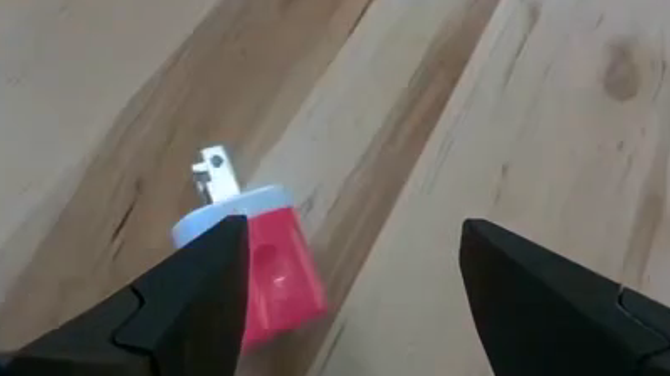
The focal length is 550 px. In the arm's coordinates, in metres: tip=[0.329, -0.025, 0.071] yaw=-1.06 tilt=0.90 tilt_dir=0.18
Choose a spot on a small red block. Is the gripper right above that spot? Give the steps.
Small red block: pixel (272, 279)
Where the gripper would land: (293, 286)
Offset right in the image ~ -0.005 m
Offset up in the image ~ 0.001 m
Image right, in the arm's axes = (cos(yaw), sin(yaw)) = (cos(-1.06), sin(-1.06)) = (0.489, -0.872)
Image up, in the arm's axes = (-sin(yaw), cos(yaw)) = (0.872, 0.489)
Move = offset right * image right + offset up * image up = -0.005 * (0.489, -0.872) + 0.001 * (0.872, 0.489) = (-0.002, 0.005) m
Target = tip + move = (0.329, -0.025) + (-0.002, 0.005) = (0.327, -0.020) m
Distance to move = sqrt((-0.002)**2 + 0.005**2) = 0.005 m
Lined up (within 0.02 m)? 0.005 < 0.02, so yes
